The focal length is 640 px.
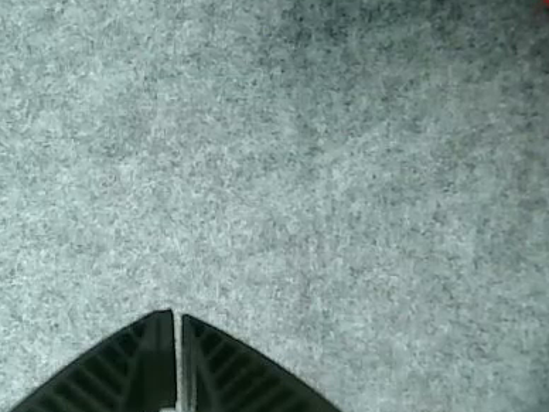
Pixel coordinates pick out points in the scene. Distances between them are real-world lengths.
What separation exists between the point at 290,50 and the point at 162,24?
0.041 metres

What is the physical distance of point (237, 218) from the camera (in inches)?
8.40

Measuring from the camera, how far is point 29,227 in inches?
8.50

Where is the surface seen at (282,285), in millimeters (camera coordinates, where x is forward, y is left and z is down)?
(219, -3, 27)

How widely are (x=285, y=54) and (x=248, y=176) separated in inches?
1.58

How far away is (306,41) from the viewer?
0.198m

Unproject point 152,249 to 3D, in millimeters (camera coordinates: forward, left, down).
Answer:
(217, 42, 15)

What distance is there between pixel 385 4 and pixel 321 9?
0.019 m

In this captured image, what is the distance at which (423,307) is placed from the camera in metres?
0.219

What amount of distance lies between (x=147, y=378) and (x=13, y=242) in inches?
4.84

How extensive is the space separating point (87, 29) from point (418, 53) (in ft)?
0.336

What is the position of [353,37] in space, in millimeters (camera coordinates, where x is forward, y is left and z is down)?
(198, -24, -51)

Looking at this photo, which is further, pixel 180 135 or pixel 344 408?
pixel 344 408

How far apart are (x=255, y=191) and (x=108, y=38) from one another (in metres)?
0.068

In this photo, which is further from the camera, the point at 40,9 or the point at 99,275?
the point at 99,275

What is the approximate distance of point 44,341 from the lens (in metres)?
0.227

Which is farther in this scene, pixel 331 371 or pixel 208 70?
pixel 331 371

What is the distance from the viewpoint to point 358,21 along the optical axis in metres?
0.197

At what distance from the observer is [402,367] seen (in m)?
0.224

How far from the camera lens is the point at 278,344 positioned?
0.738 feet

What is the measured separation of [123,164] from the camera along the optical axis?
20.9 cm
